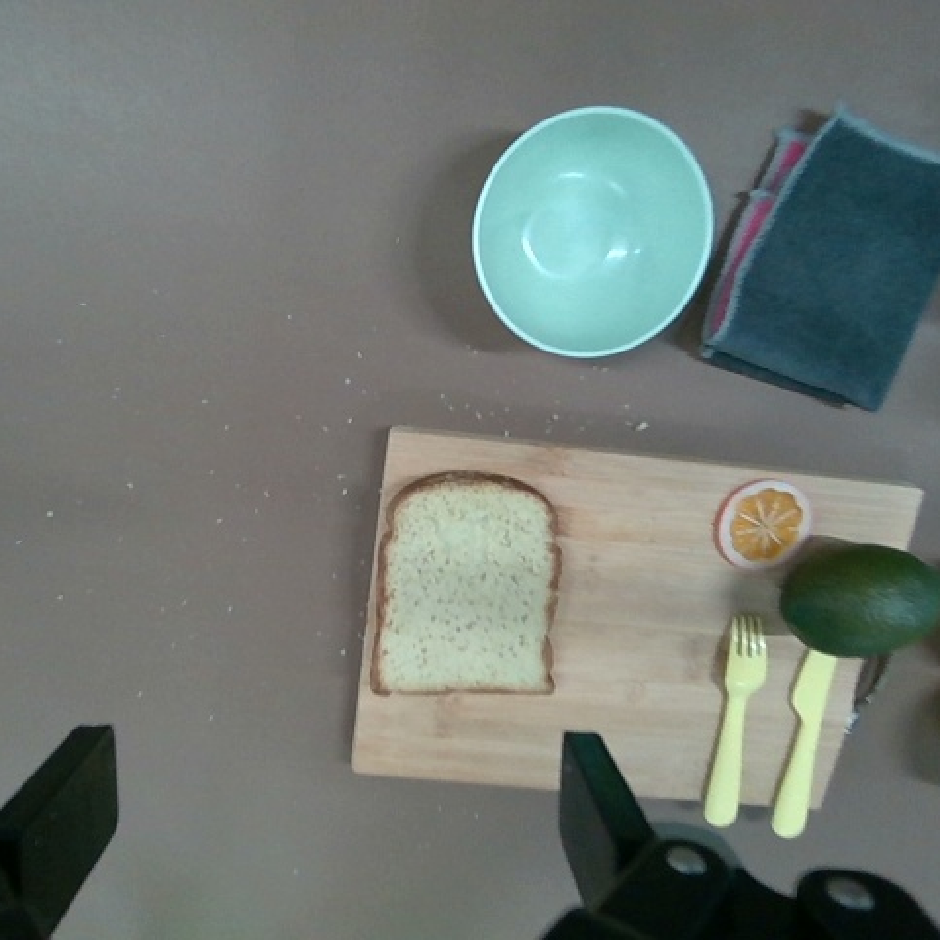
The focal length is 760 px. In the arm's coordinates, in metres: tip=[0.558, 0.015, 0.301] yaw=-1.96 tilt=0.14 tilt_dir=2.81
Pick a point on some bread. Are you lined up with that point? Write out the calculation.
Bread: pixel (470, 543)
Going straight down, the gripper lands at: (367, 444)
Gap right in the image ≈ 0.061 m
Gap up in the image ≈ -0.056 m
Image right, in the arm's axes = (cos(yaw), sin(yaw)) = (cos(-1.96), sin(-1.96)) = (-0.379, -0.925)
Image up, in the arm's axes = (-sin(yaw), cos(yaw)) = (0.925, -0.379)
Move = gap right × image right + gap up × image up = 0.061 × (-0.379, -0.925) + (-0.056) × (0.925, -0.379) = (-0.075, -0.035) m
New position = tip + move = (0.558, 0.015) + (-0.075, -0.035) = (0.483, -0.020) m
Distance to move = √((-0.075)² + (-0.035)²) = 0.083 m
Lined up (within 0.02 m)? 0.083 ≥ 0.02, so no
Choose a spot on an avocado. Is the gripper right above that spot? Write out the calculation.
Avocado: pixel (852, 598)
Going straight down, the gripper lands at: (367, 444)
Gap right in the image ≈ 0.268 m
Gap up in the image ≈ -0.077 m
Image right, in the arm's axes = (cos(yaw), sin(yaw)) = (cos(-1.96), sin(-1.96)) = (-0.379, -0.925)
Image up, in the arm's axes = (-sin(yaw), cos(yaw)) = (0.925, -0.379)
Move = gap right × image right + gap up × image up = 0.268 × (-0.379, -0.925) + (-0.077) × (0.925, -0.379) = (-0.173, -0.219) m
New position = tip + move = (0.558, 0.015) + (-0.173, -0.219) = (0.385, -0.204) m
Distance to move = √((-0.173)² + (-0.219)²) = 0.279 m
Lined up (within 0.02 m)? 0.279 ≥ 0.02, so no
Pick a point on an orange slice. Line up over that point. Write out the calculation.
Orange slice: pixel (766, 517)
Going straight down, the gripper lands at: (367, 444)
Gap right in the image ≈ 0.241 m
Gap up in the image ≈ -0.046 m
Image right, in the arm's axes = (cos(yaw), sin(yaw)) = (cos(-1.96), sin(-1.96)) = (-0.379, -0.925)
Image up, in the arm's axes = (-sin(yaw), cos(yaw)) = (0.925, -0.379)
Move = gap right × image right + gap up × image up = 0.241 × (-0.379, -0.925) + (-0.046) × (0.925, -0.379) = (-0.134, -0.205) m
New position = tip + move = (0.558, 0.015) + (-0.134, -0.205) = (0.424, -0.190) m
Distance to move = √((-0.134)² + (-0.205)²) = 0.245 m
Already lined up (within 0.02 m)? 0.245 ≥ 0.02, so no
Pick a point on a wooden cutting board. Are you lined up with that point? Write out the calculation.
Wooden cutting board: pixel (649, 592)
Going straight down, the gripper lands at: (367, 444)
Gap right in the image ≈ 0.174 m
Gap up in the image ≈ -0.094 m
Image right, in the arm's axes = (cos(yaw), sin(yaw)) = (cos(-1.96), sin(-1.96)) = (-0.379, -0.925)
Image up, in the arm's axes = (-sin(yaw), cos(yaw)) = (0.925, -0.379)
Move = gap right × image right + gap up × image up = 0.174 × (-0.379, -0.925) + (-0.094) × (0.925, -0.379) = (-0.153, -0.125) m
New position = tip + move = (0.558, 0.015) + (-0.153, -0.125) = (0.405, -0.110) m
Distance to move = √((-0.153)² + (-0.125)²) = 0.198 m
Lined up (within 0.02 m)? 0.198 ≥ 0.02, so no
